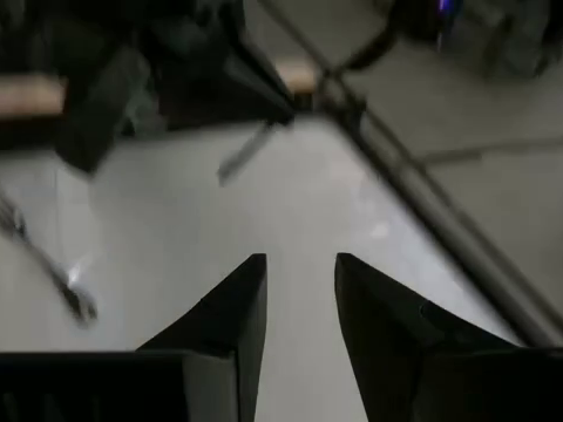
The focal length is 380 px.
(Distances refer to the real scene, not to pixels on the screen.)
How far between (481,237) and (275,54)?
186.4 cm

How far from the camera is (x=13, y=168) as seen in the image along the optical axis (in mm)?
465

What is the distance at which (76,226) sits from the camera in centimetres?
42.2

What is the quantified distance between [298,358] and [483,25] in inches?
148.56

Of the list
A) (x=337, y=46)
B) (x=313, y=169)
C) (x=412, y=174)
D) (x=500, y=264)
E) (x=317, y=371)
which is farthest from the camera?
(x=337, y=46)

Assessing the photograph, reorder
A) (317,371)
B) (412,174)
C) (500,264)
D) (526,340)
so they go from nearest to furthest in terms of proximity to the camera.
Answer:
(317,371), (526,340), (500,264), (412,174)

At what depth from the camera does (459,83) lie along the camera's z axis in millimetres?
2898

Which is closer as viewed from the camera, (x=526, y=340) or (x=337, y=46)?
(x=526, y=340)

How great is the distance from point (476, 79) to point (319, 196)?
10.060ft

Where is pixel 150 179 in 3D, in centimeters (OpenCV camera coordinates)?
(-16.9, -4.0, 49.0)

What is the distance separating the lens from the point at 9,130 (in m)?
0.503

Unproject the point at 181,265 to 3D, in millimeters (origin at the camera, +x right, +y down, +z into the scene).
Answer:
(-108, 59, 410)

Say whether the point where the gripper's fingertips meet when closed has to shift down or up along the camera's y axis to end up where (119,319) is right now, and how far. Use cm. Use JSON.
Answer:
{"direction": "down", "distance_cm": 8.4}

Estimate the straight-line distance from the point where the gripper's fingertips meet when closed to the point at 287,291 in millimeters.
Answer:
311

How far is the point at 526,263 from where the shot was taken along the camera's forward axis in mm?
1716

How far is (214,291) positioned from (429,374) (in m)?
0.043

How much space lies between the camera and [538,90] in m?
3.028

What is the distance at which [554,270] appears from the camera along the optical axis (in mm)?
1709

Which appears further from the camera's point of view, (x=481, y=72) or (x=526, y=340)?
(x=481, y=72)

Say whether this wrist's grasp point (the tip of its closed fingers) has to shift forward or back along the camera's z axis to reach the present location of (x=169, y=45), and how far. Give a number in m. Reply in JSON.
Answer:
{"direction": "forward", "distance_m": 0.069}

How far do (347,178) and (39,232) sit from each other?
1.302ft

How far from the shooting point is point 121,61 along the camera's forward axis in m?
0.156

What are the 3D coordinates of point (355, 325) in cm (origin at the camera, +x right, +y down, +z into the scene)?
(1.8, 2.7, 9.2)

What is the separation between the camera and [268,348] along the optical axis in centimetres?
36.5

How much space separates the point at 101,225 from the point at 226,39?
1.000ft

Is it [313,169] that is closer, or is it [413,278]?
[413,278]

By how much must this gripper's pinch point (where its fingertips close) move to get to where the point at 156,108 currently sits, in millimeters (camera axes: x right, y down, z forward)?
(-74, -72, 89)
